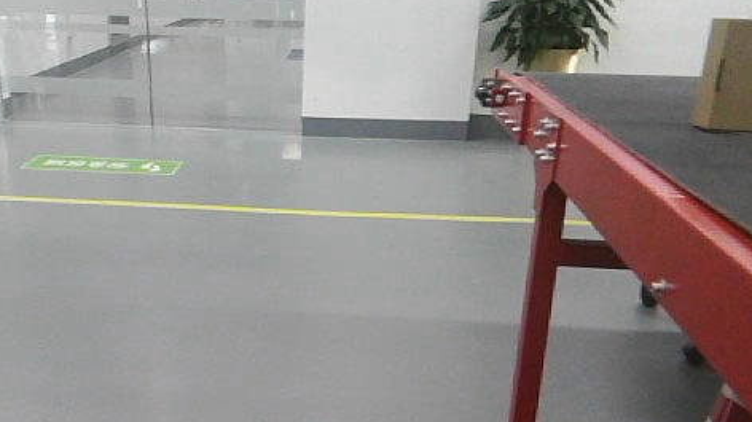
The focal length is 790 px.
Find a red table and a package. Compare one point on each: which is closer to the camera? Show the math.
Red table: at (663, 220), depth: about 80.5 cm
Package: at (746, 75), depth: about 113.5 cm
Comparison: 80.5 < 113.5
Answer: red table
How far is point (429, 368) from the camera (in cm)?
199.5
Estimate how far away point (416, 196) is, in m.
3.347
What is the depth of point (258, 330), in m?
2.170
